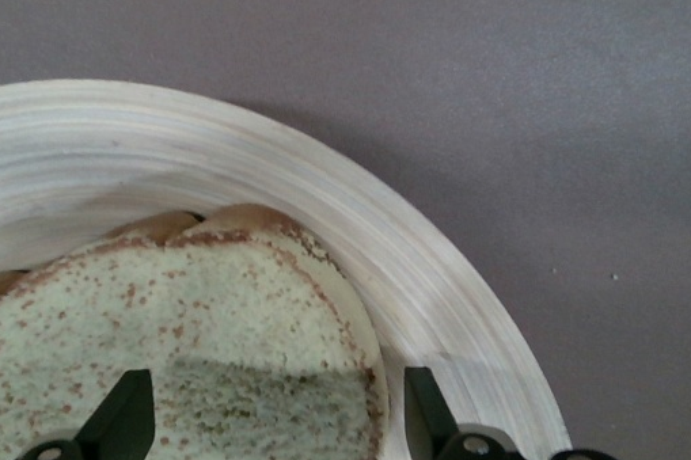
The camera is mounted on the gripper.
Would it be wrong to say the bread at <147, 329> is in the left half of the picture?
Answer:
No
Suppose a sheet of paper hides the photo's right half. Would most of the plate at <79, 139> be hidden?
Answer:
No
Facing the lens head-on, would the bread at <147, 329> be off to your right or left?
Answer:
Right
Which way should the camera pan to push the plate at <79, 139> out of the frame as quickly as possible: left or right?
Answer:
Right
